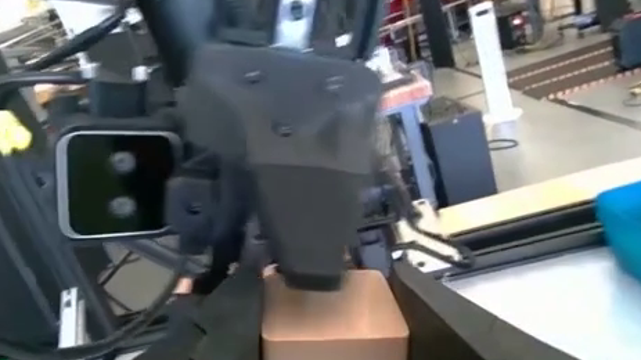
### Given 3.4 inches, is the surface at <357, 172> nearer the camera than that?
No

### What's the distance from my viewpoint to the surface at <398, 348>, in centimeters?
8.7 centimeters or so.

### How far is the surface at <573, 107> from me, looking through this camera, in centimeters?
Somewhere near 353.1 centimeters.

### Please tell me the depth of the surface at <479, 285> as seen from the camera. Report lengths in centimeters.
Maybe 47.7 centimeters.

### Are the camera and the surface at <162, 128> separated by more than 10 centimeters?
Yes

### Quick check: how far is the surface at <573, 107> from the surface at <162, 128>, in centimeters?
Straight line: 390.0 centimeters.

